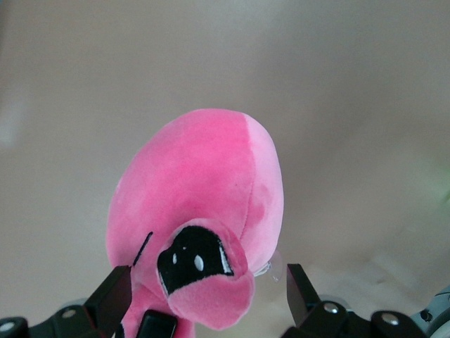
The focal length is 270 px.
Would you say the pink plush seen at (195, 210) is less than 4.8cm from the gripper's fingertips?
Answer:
Yep.
